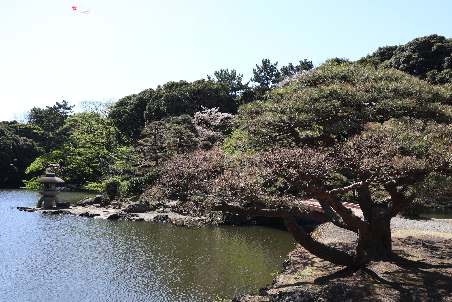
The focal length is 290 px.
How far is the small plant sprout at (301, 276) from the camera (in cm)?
606.6
